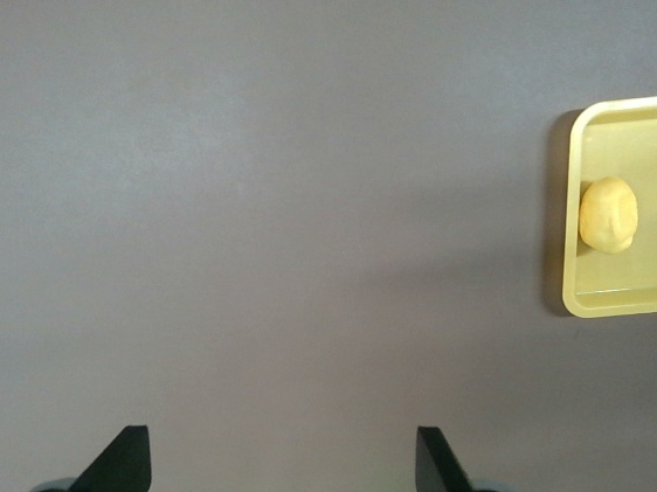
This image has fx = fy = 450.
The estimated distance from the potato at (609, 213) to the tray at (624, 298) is 13cm.
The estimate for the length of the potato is 9cm.
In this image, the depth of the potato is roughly 52cm.
